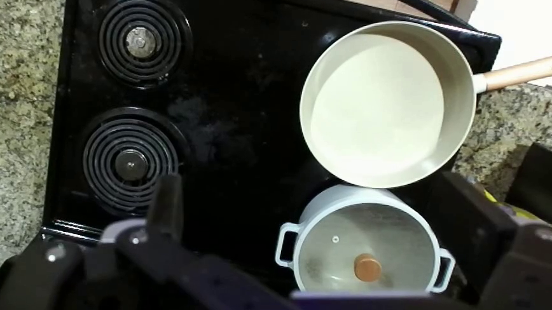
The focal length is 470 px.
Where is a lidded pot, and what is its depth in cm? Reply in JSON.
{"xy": [353, 236], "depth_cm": 78.3}
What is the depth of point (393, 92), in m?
0.683
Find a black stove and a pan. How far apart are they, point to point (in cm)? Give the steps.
Black stove: at (226, 108), depth ≈ 72.1 cm
Pan: at (379, 108), depth ≈ 69.2 cm
Difference in the image plane ≈ 22.7 cm
Depth difference = 72.1 - 69.2 = 2.9 cm
Straight-line distance = sqrt(difference in the image plane^2 + depth difference^2) = sqrt(22.7^2 + 2.9^2) = 22.9 cm
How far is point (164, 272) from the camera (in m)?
0.098
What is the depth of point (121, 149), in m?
0.742
